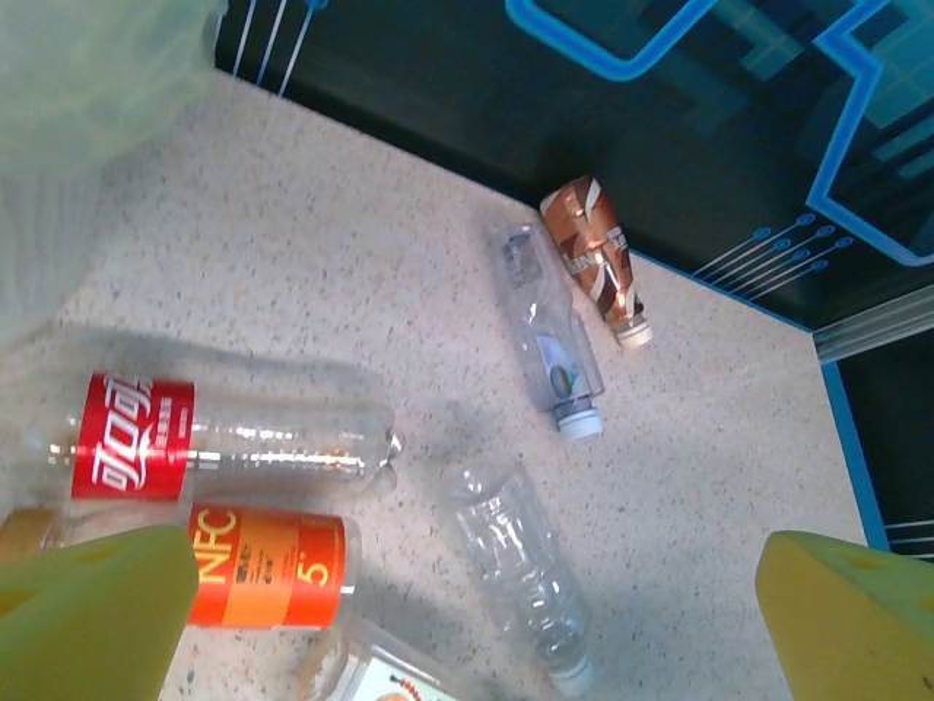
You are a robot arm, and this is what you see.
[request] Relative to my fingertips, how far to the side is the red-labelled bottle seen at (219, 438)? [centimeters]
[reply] left by 12.8
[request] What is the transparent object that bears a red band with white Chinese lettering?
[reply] It is a clear plastic drink bottle with a Coca-Cola label.
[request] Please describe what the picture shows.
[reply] The picture shows several drink bottles lying on a pale surface beside dark panels with blue line designs, with yellow-green gripper fingers visible at the lower edges and a translucent, pale green object at the upper left.
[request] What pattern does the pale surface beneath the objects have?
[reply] The pale surface is covered with small, dark speckles.
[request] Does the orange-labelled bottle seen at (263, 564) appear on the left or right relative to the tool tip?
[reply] left
